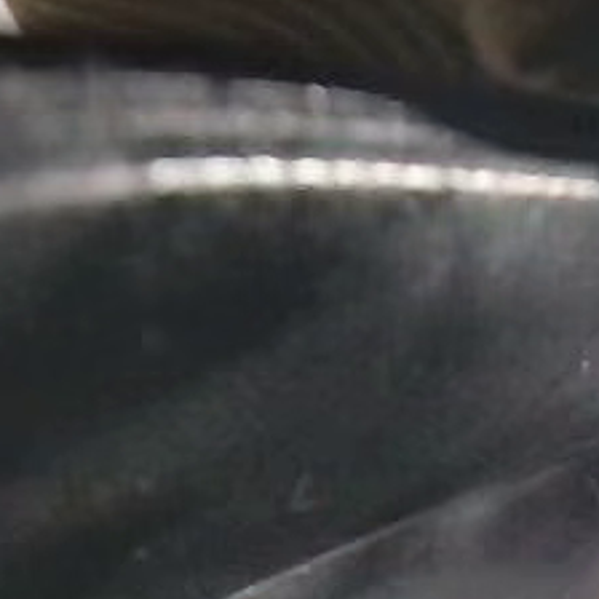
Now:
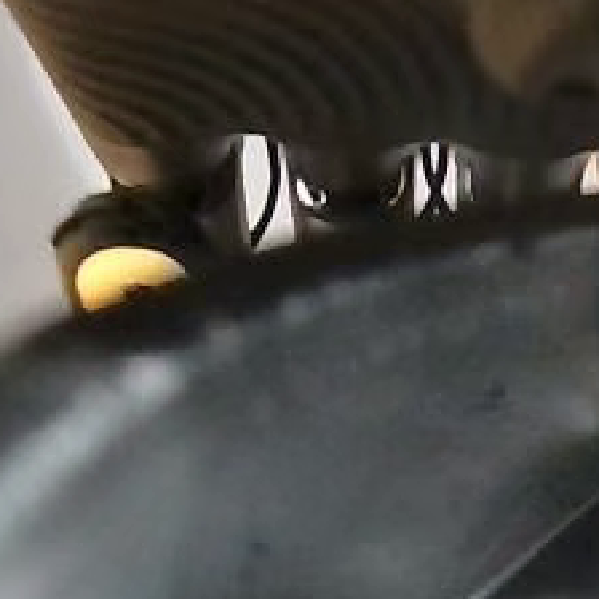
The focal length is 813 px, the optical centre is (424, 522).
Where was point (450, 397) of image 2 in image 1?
moved
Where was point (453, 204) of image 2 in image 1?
moved
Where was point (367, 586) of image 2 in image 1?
moved
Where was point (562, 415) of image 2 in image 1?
moved
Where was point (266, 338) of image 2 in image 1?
moved
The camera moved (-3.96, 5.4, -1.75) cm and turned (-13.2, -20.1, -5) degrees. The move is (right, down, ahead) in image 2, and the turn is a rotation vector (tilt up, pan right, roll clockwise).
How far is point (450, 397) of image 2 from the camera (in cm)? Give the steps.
Same point in image 1: it moved, so can't triangulate
Depth ~ 8.6 cm
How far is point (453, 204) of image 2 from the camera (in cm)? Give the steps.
Same point in image 1: it moved, so can't triangulate
Depth ~ 7.1 cm
